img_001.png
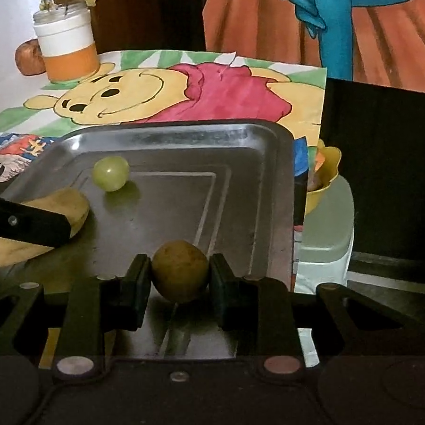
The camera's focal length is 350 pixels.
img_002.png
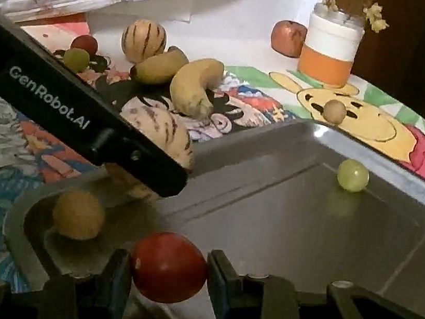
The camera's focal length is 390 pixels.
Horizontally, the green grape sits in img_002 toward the right.
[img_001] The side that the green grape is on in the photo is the left.
